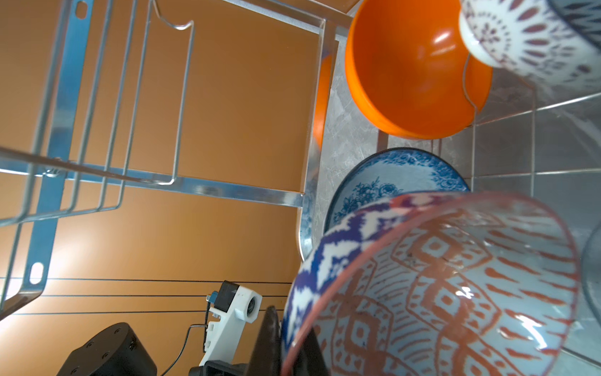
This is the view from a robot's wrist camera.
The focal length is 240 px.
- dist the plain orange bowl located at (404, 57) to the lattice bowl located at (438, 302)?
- approx. 170 mm
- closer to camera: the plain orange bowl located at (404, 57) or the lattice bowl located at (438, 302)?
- the lattice bowl
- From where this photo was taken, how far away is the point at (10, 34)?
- approx. 393 mm
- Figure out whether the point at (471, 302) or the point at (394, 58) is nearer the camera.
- the point at (471, 302)
